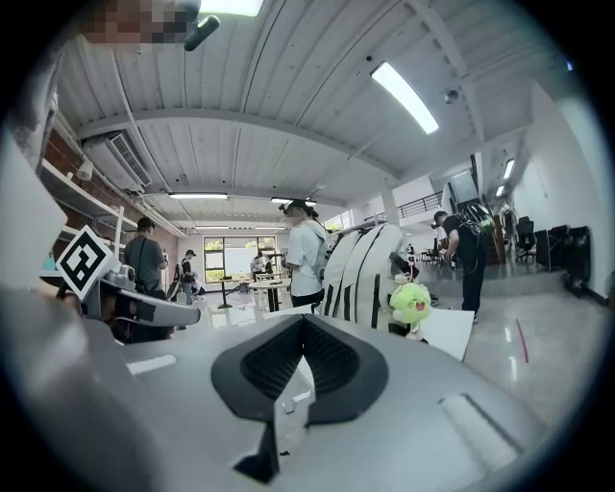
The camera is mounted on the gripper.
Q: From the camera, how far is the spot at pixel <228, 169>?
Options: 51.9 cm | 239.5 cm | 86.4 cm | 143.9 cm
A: 239.5 cm
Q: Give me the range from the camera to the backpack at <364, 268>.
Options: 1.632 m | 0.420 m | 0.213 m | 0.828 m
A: 0.420 m
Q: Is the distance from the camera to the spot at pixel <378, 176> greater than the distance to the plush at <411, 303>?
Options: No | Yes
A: Yes
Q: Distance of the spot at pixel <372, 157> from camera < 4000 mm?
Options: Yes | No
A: Yes
